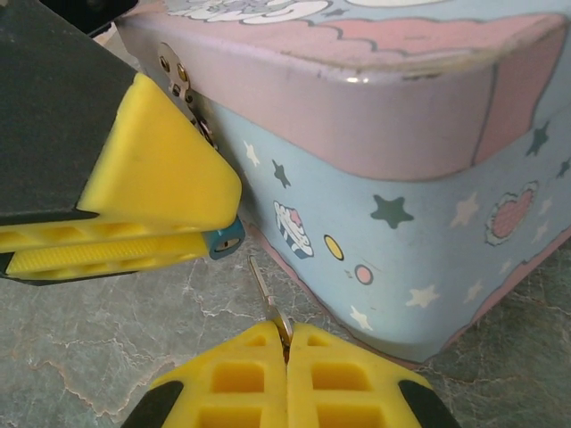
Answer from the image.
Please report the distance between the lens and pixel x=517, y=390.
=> 12.0 cm
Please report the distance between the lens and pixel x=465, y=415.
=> 12.4 cm
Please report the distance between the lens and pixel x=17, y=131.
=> 6.9 cm
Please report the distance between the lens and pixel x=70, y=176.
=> 6.9 cm
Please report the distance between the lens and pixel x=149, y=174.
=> 7.8 cm
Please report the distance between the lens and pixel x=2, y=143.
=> 6.7 cm
